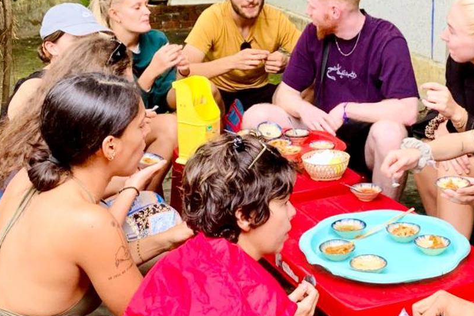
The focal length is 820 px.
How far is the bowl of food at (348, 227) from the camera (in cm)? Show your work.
Opposite edges: (331, 229), (366, 223)
Actual span ≈ 11.6 cm
Apparent span = √((366 − 331)² + (229 − 223)²) = 36 px
Depth = focal length × actual span ÷ apparent span = 820 × 11.6 ÷ 36 = 264.2 cm
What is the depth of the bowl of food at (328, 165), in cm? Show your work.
Opposite edges: (301, 162), (348, 162)
Actual span ≈ 18.3 cm
Apparent span = 348 − 301 = 47 px
Depth = focal length × actual span ÷ apparent span = 820 × 18.3 ÷ 47 = 319.3 cm
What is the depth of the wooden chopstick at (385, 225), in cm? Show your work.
Opposite edges: (357, 239), (414, 208)
Actual span ≈ 21.6 cm
Apparent span = √((414 − 357)² + (239 − 208)²) = 65 px
Depth = focal length × actual span ÷ apparent span = 820 × 21.6 ÷ 65 = 272.5 cm
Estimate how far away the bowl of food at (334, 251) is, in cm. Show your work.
Opposite edges: (319, 249), (354, 249)
Actual span ≈ 11.0 cm
Apparent span = 354 − 319 = 35 px
Depth = focal length × actual span ÷ apparent span = 820 × 11.0 ÷ 35 = 257.7 cm
